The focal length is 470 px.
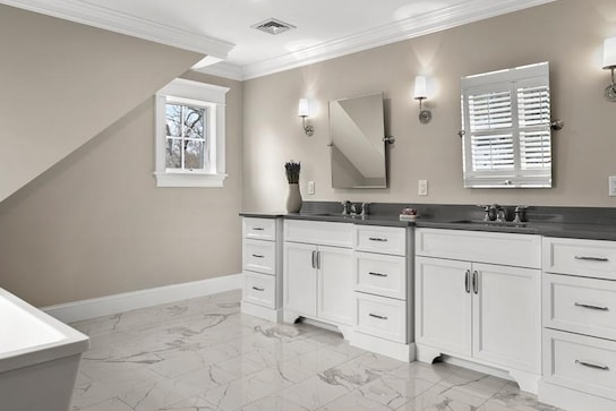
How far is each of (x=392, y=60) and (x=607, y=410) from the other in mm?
2807

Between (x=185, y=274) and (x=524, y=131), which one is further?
(x=185, y=274)

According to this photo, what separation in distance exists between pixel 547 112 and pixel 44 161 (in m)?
3.39

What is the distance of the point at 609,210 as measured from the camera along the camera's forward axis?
2730mm

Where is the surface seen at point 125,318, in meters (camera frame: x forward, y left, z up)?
(4.15, 1.58, -0.98)

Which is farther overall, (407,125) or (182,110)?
(182,110)

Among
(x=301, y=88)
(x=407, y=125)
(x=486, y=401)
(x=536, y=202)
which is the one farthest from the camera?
(x=301, y=88)

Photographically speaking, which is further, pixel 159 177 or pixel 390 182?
pixel 159 177

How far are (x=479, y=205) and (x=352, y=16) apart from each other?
1719 mm

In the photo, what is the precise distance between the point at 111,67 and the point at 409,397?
3188 mm

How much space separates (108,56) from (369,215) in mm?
2418

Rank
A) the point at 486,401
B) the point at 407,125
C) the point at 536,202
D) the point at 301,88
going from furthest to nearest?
the point at 301,88 > the point at 407,125 > the point at 536,202 > the point at 486,401

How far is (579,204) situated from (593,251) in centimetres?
67

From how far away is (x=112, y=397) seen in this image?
2.58 metres

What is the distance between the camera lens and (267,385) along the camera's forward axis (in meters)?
2.72

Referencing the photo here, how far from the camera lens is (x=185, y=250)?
4.88 metres

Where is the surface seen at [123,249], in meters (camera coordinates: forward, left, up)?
(4.42, 1.69, -0.41)

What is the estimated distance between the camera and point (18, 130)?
10.7 feet

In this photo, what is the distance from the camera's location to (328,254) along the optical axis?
364cm

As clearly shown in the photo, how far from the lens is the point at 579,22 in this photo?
2.86 meters

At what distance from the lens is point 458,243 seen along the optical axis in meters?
2.84

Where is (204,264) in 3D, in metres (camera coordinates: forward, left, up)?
(5.04, 1.09, -0.62)

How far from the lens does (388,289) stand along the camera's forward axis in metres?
3.16
